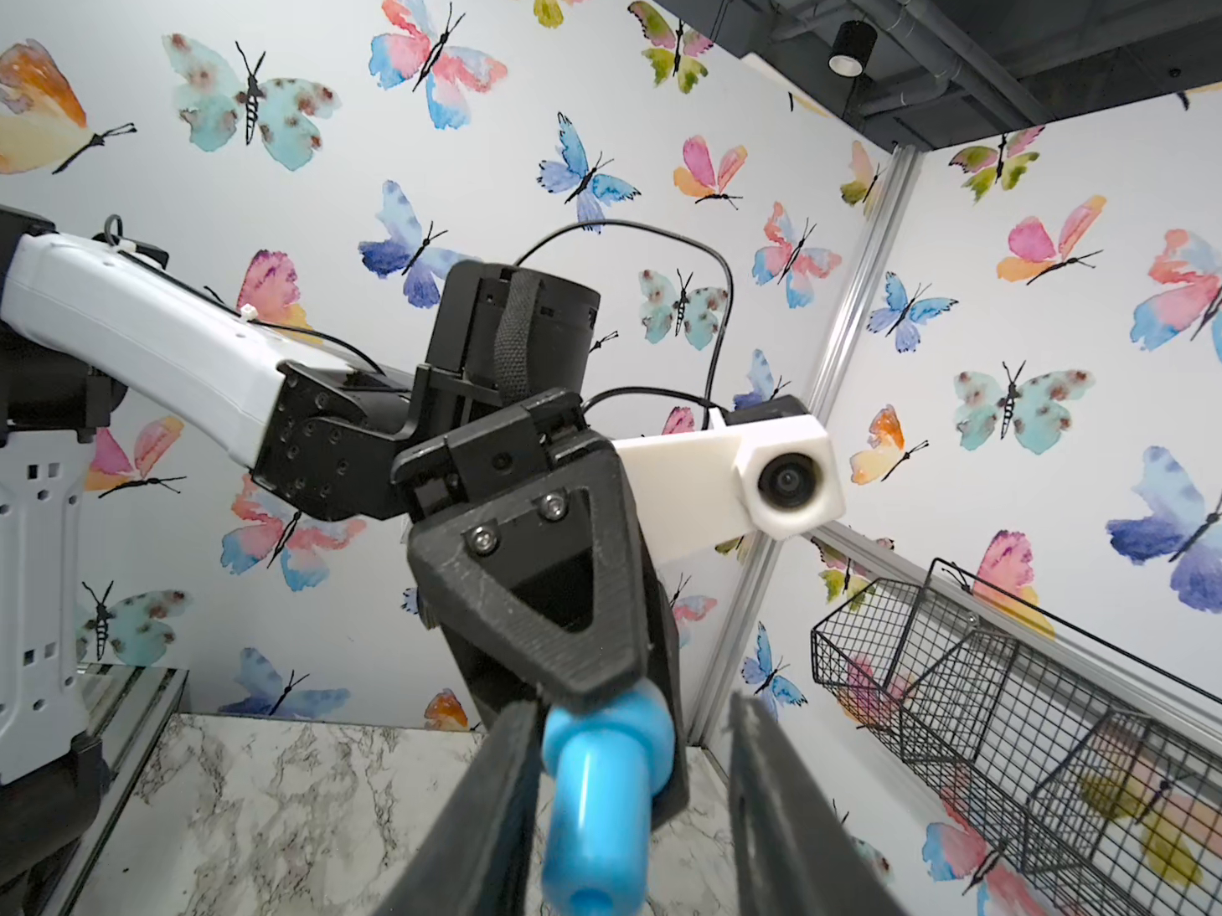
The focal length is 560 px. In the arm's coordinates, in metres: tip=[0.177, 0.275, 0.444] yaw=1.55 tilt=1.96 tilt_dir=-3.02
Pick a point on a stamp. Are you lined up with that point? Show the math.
Stamp: at (599, 796)
Where the gripper would land if it went straight down: (622, 737)
Offset right in the picture ~ -0.002 m
Offset up in the picture ~ -0.009 m
Picture right, in the arm's axes = (cos(yaw), sin(yaw)) = (cos(1.55), sin(1.55)) = (0.021, 1.000)
Picture up, in the arm's axes = (-sin(yaw), cos(yaw)) = (-1.000, 0.021)
Move = offset right * picture right + offset up * picture up = -0.002 * (0.021, 1.000) + (-0.009) * (-1.000, 0.021) = (0.009, -0.002) m
Goal = tip + move = (0.177, 0.275) + (0.009, -0.002) = (0.186, 0.273) m
Length of the move = sqrt(0.009**2 + (-0.002)**2) = 0.009 m
Lined up (within 0.02 m)? 0.009 < 0.02, so yes
